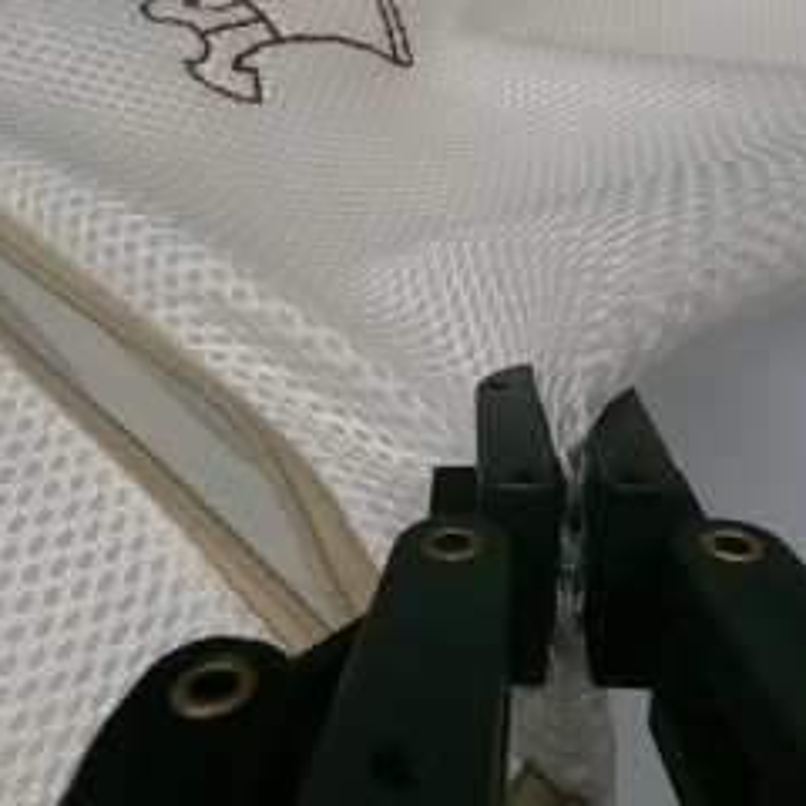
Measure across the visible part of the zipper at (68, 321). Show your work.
Real size ≈ 2.3 cm
Edges: (23, 366), (102, 289)
Size in pixels = sqrt((102 - 23)^2 + (366 - 289)^2) = 110 px
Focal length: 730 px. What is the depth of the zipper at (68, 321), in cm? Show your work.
Distance = focal length * real size / size in pixels = 730 * 2.3 / 110 = 15.3 cm
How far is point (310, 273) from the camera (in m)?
0.180
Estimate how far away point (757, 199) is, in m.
0.130
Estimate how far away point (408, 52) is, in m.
0.250
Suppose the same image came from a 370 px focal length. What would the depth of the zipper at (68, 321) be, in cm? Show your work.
Distance = focal length * real size / size in pixels = 370 * 2.3 / 110 = 7.7 cm
